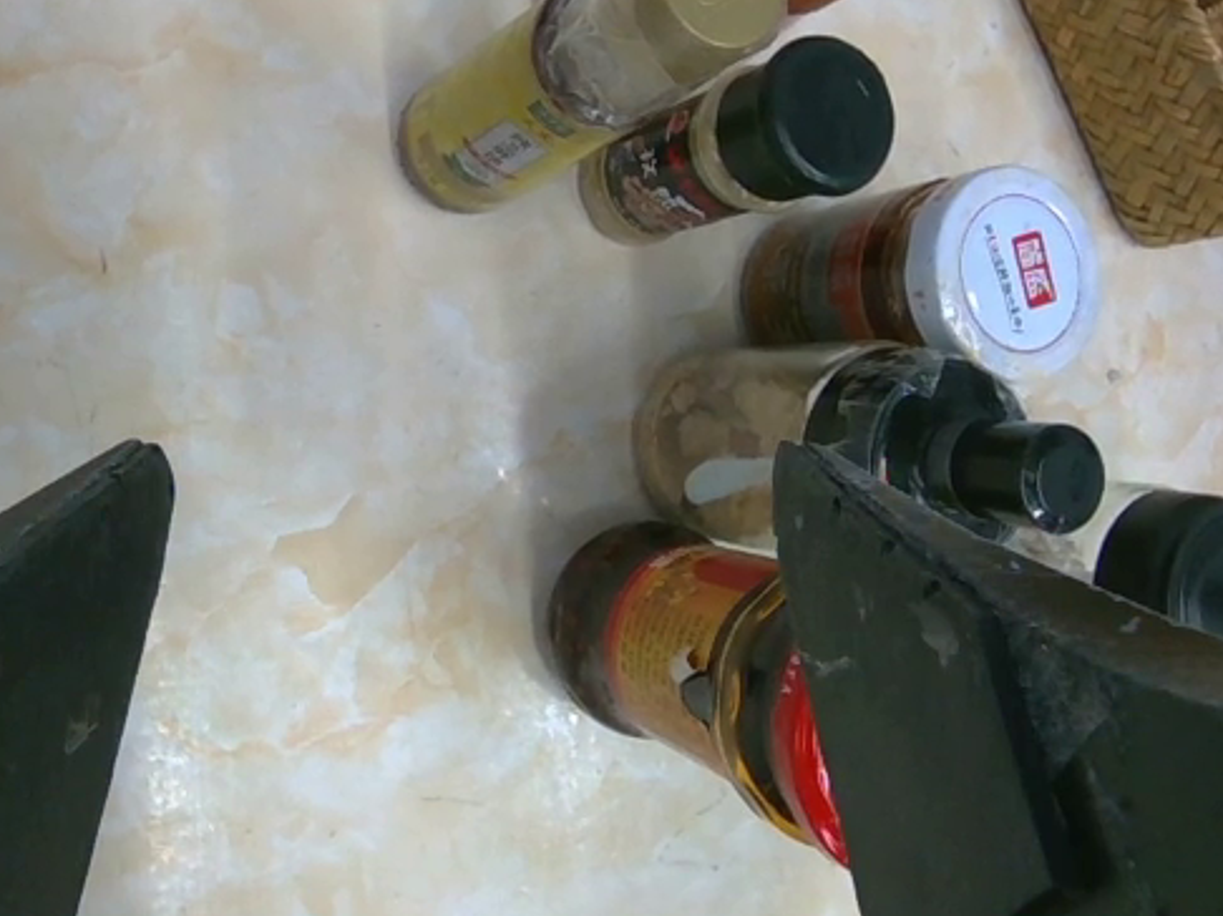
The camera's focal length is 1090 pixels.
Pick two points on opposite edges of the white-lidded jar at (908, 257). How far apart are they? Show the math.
Physical size ≈ 10.1 cm
Endpoints: (762, 239), (1097, 282)
Size in pixels = √((1097 − 762)² + (282 − 239)²) = 338 px
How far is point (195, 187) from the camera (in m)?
0.320
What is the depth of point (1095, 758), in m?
0.073
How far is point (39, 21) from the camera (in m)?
0.308
